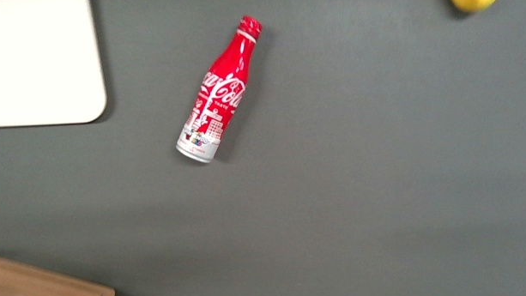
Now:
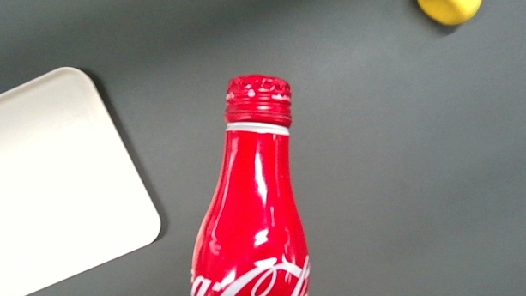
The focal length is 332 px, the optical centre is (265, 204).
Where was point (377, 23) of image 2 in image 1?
out of view
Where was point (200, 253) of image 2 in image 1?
moved
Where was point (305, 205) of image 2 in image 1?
[262, 141]
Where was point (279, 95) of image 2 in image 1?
moved
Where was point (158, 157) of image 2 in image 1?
[126, 33]
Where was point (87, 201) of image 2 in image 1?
[33, 52]
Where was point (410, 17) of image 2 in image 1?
out of view
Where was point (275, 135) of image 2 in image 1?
moved
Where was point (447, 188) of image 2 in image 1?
[404, 175]
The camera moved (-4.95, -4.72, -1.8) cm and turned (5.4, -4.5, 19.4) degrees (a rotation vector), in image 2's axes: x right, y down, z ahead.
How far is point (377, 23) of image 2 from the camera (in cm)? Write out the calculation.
In image 1: out of view, so can't triangulate
Depth by eye ≈ 45.2 cm
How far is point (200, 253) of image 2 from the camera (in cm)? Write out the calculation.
In image 1: it moved, so can't triangulate
Depth by eye ≈ 12.7 cm
